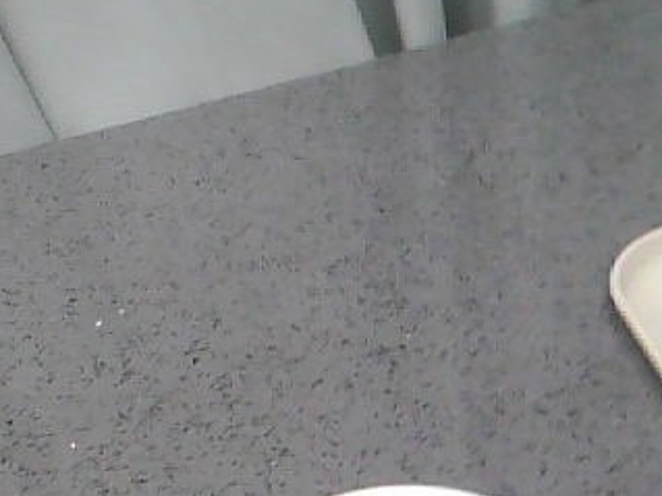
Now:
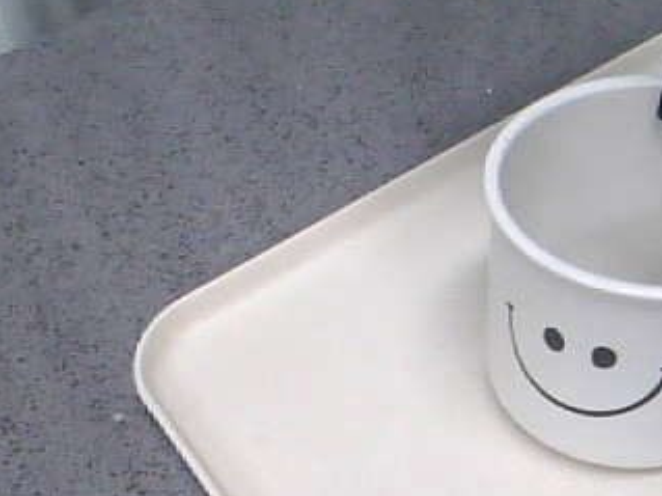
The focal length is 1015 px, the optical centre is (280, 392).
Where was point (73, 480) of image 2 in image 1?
[529, 360]
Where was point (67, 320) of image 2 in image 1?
[544, 234]
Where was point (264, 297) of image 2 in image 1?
out of view
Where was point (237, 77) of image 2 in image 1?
out of view
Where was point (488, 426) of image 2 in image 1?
out of view
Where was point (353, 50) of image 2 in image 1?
out of view
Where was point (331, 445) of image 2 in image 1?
out of view
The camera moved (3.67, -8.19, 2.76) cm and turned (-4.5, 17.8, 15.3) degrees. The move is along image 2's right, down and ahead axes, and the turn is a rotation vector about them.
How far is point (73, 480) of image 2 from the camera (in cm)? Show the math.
Same point in image 1: (529, 360)
Lens distortion: small
With the camera's turn undone = (529, 360) rotated by (4.5, -17.8, -15.3) degrees = (185, 260)
Parallax in y = 260 − 480 = -220 px
Pixels from centre = 260 − 392 = -132 px
Depth = (focal length × move down − pixels from centre × move ahead) ÷ parallax = (1015 × (-8.19) − (-132) × 2.76) ÷ (-220) = (-8312.85 − (-364.32)) ÷ (-220) = -7948.53 ÷ (-220) = 36.1 cm
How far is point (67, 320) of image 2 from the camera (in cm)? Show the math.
Same point in image 1: (544, 234)
Lens distortion: small
With the camera's turn undone = (544, 234) rotated by (4.5, -17.8, -15.3) degrees = (167, 134)
Parallax in y = 134 − 320 = -186 px
Pixels from centre = 134 − 392 = -258 px
Depth = (focal length × move down − pixels from centre × move ahead) ÷ parallax = (1015 × (-8.19) − (-258) × 2.76) ÷ (-186) = (-8312.85 − (-712.08)) ÷ (-186) = -7600.77 ÷ (-186) = 40.9 cm
